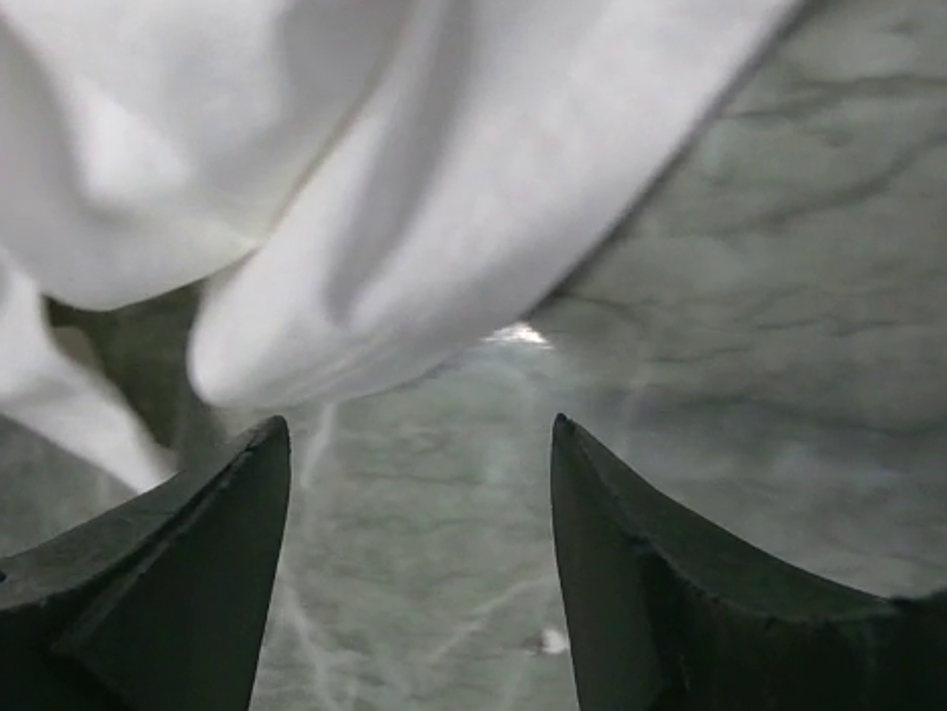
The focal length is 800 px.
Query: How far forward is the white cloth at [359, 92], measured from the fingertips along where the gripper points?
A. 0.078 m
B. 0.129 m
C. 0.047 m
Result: C
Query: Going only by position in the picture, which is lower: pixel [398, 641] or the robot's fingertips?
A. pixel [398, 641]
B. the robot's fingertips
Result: A
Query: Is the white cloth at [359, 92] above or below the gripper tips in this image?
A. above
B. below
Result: A
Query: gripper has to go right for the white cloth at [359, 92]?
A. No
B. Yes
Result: A
